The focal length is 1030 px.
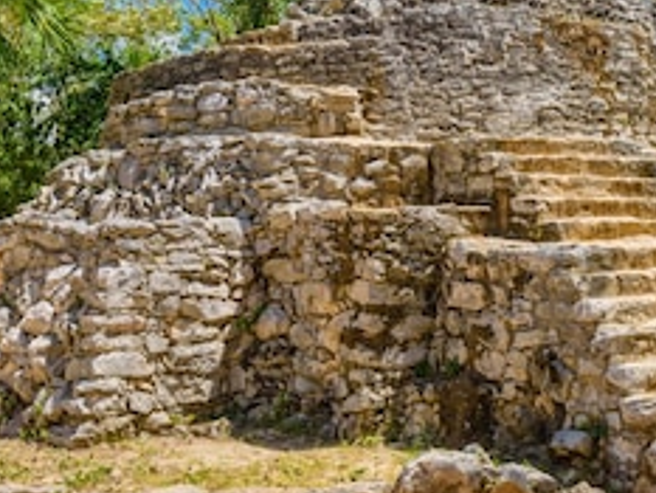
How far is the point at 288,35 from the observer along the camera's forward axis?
10224mm

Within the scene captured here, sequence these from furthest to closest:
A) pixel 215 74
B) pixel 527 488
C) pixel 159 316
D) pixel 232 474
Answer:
1. pixel 215 74
2. pixel 159 316
3. pixel 232 474
4. pixel 527 488

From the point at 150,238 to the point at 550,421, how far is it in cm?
299

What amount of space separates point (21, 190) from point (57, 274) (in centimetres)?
864

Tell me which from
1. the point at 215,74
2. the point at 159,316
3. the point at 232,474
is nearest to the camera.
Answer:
the point at 232,474

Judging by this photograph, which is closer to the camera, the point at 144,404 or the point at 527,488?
the point at 527,488

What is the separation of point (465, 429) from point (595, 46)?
5626 millimetres

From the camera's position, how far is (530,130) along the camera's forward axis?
388 inches

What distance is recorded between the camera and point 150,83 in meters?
10.7

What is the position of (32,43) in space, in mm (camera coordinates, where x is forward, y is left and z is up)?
(11180, 3046, 2148)

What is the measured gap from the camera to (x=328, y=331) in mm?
6897

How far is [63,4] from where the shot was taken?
1025 cm

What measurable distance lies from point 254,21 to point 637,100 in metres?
10.4

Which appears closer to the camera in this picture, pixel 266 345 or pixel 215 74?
pixel 266 345

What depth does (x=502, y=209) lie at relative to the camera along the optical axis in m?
7.14

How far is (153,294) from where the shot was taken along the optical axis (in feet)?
23.4

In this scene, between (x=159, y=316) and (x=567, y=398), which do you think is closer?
(x=567, y=398)

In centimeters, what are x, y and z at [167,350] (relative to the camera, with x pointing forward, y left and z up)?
(710, 102, -67)

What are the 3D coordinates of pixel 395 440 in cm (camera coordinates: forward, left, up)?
(646, -43, -118)

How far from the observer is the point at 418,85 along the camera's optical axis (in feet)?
32.4

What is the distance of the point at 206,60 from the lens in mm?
10094

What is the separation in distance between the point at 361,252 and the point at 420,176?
3.88ft

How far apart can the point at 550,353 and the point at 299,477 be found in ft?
5.06
